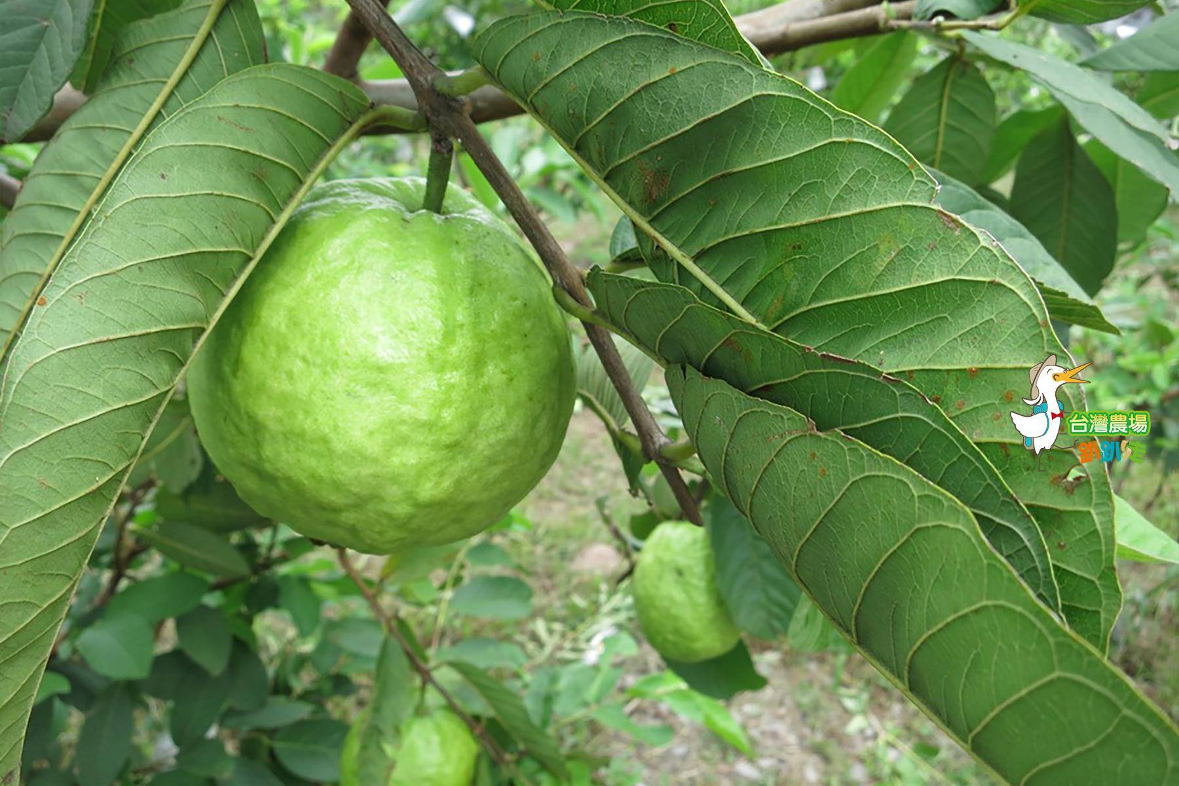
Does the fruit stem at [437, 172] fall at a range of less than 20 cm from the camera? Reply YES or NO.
NO
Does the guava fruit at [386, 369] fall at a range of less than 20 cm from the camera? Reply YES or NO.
NO
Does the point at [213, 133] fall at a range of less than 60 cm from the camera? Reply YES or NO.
YES
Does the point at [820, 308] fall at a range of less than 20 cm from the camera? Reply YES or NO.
NO
